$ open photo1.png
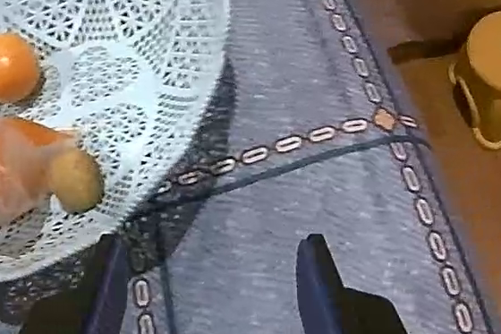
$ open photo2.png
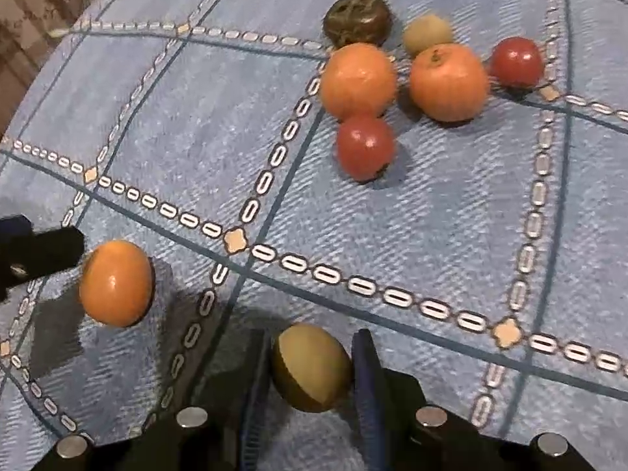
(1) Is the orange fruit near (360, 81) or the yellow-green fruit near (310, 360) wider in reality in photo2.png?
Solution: orange fruit
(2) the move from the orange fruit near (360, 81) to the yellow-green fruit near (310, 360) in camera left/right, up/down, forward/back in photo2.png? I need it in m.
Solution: 0.023 left, 0.106 down, 0.062 back
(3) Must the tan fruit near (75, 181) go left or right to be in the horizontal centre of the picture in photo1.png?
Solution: right
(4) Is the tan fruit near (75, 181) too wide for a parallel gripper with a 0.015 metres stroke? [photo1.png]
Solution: yes
